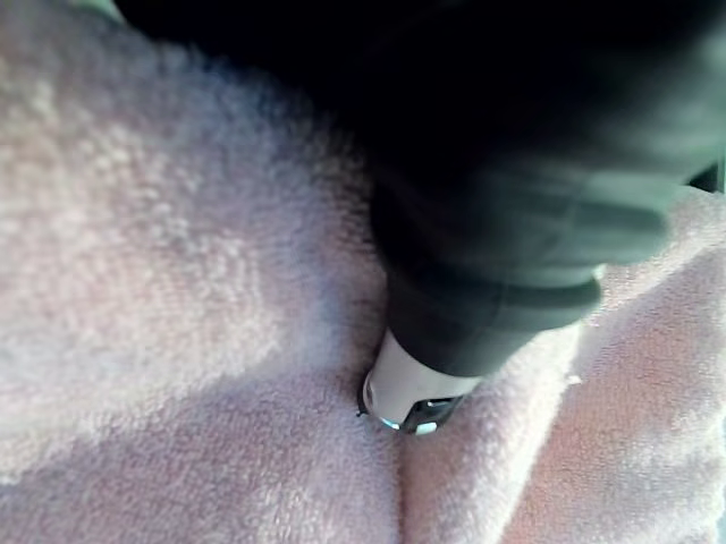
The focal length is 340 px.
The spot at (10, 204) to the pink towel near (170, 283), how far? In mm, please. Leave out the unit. 32
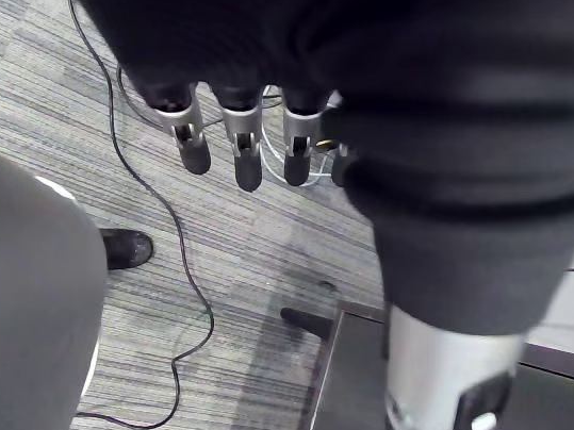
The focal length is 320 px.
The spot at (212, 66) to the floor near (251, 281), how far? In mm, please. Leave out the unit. 594
